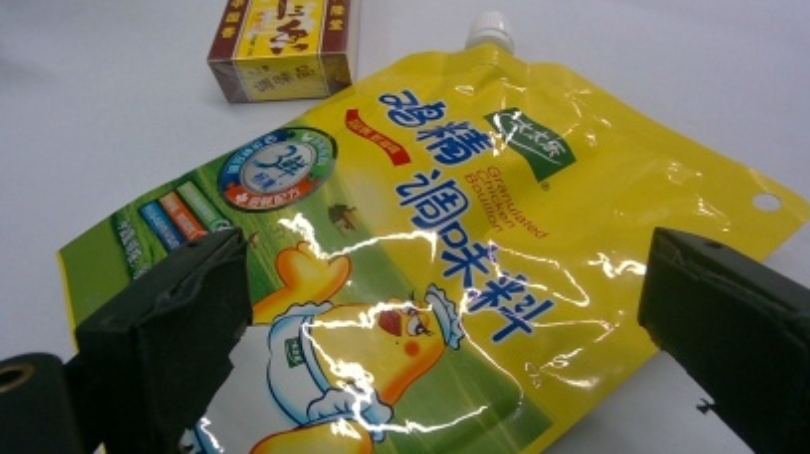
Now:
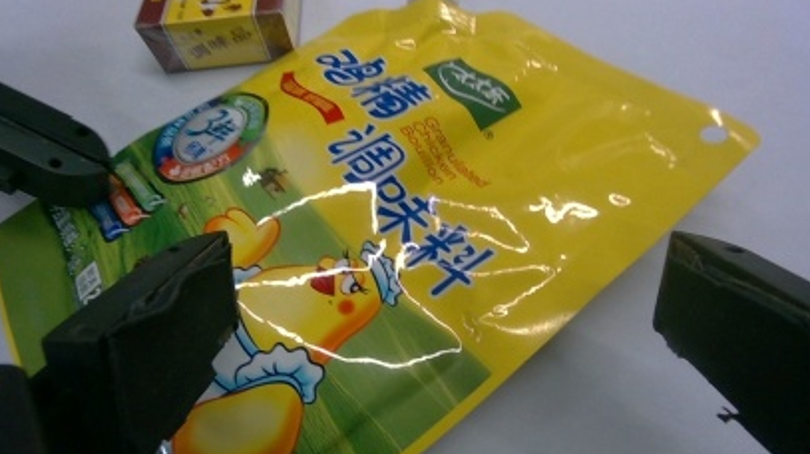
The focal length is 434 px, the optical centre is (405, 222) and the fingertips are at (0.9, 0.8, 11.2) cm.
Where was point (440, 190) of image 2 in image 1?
[500, 238]
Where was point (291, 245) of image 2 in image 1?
[361, 284]
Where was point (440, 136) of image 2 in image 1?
[501, 185]
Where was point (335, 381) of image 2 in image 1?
[403, 421]
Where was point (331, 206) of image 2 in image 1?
[399, 247]
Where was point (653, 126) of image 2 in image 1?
[705, 188]
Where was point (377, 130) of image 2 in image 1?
[442, 175]
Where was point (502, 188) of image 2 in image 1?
[560, 240]
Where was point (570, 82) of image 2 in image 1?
[622, 139]
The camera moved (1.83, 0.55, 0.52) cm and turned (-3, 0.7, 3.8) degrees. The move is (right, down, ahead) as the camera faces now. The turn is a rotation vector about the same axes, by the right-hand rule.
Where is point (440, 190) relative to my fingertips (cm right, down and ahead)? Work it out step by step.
Match in image 1: (500, 238)
Lens distortion: small
Corrected for the turn = (500, 238) rotated by (3, -0.7, -3.8) degrees = (495, 209)
Shift in x = 495 − 440 = 55 px
Pixels from centre = 495 − 405 = 90 px
Depth = (focal length × move right − pixels from centre × move ahead) ÷ shift = (434 × 1.83 − 90 × 0.52) ÷ 55 = (794.22 − 46.8) ÷ 55 = 747.42 ÷ 55 = 13.6 cm
Right of the camera = (x − centre x) × depth ÷ focal length = (440 − 405) × 13.6 ÷ 434 = 1.1 cm
Down from the camera = (y − centre y) × depth ÷ focal length = (190 − 222) × 13.6 ÷ 434 = -1.0 cm
Offset = (right, down, depth) − fingertips = (1.1, -1.0, 13.6) − (0.9, 0.8, 11.2) = (0.2, -1.8, 2.4) cm
Between the fingers? no
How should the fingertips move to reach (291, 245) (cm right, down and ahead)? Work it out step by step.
Match in image 1: (361, 284)
Lens distortion: small
Corrected for the turn = (361, 284) rotated by (3, -0.7, -3.8) degrees = (359, 264)
Shift in x = 359 − 291 = 68 px
Pixels from centre = 359 − 405 = -46 px
Depth = (focal length × move right − pixels from centre × move ahead) ÷ shift = (434 × 1.83 − (-46) × 0.52) ÷ 68 = (794.22 − (-23.92)) ÷ 68 = 818.14 ÷ 68 = 12.0 cm
Right of the camera = (x − centre x) × depth ÷ focal length = (291 − 405) × 12.0 ÷ 434 = -3.2 cm
Down from the camera = (y − centre y) × depth ÷ focal length = (245 − 222) × 12.0 ÷ 434 = 0.6 cm
Offset = (right, down, depth) − fingertips = (-3.2, 0.6, 12.0) − (0.9, 0.8, 11.2) = (-4.1, -0.2, 0.8) cm
Between the fingers? maybe
